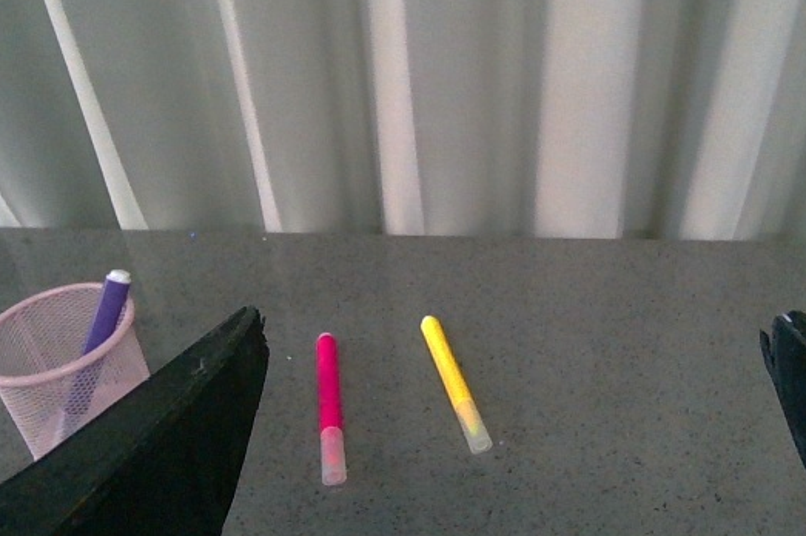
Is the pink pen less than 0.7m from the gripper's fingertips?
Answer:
yep
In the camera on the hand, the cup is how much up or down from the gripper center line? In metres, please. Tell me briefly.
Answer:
Just 0.204m down.
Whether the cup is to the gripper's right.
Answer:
nope
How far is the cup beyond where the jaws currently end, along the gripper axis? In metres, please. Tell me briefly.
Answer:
0.172m.
